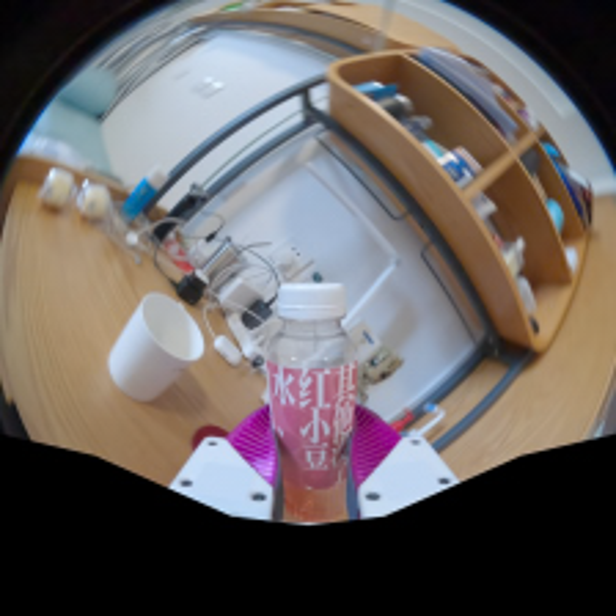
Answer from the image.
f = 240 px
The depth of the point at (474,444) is 36.2 cm.
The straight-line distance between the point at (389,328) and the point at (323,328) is 55.0 cm.
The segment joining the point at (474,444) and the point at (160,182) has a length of 82.8 cm.
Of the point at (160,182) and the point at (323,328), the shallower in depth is the point at (323,328).
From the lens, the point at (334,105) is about 39.9 cm away.
